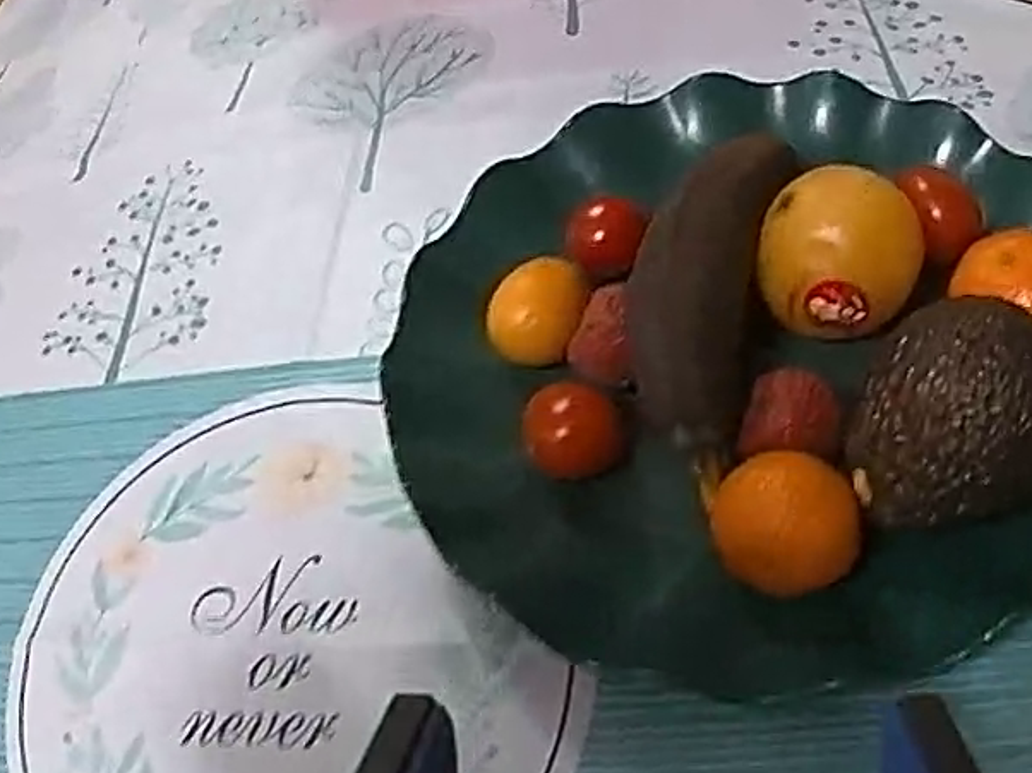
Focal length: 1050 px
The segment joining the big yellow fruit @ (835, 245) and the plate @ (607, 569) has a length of 4.6 inches.
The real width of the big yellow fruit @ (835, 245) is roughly 2.0 inches.
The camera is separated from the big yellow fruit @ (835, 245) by 12.1 inches.
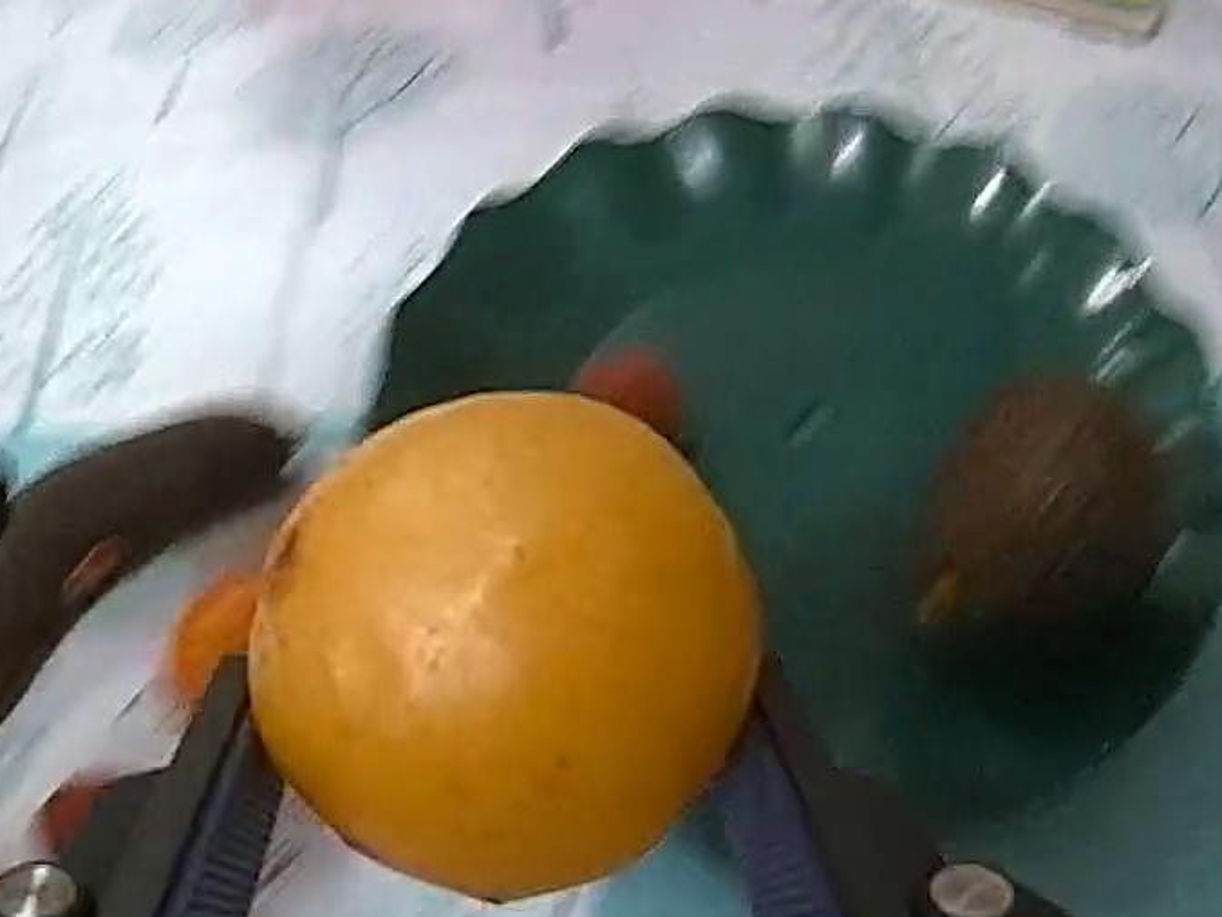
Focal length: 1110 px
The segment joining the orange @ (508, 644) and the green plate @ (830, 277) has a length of 10.5 inches.
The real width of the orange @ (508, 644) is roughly 1.9 inches.
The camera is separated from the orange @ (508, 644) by 3.6 inches.
